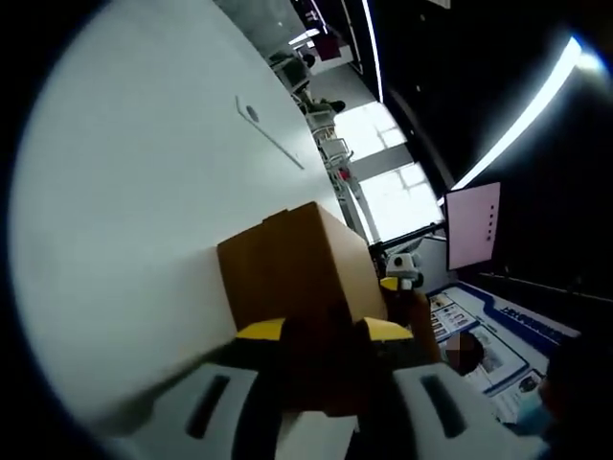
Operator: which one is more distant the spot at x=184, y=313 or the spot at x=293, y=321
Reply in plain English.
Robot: the spot at x=293, y=321
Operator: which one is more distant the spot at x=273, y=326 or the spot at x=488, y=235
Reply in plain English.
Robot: the spot at x=488, y=235
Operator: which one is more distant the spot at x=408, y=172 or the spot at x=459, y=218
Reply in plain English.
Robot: the spot at x=408, y=172
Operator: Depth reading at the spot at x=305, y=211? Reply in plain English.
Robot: About 132mm.
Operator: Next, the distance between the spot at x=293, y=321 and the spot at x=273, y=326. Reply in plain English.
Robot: Roughly 19mm.
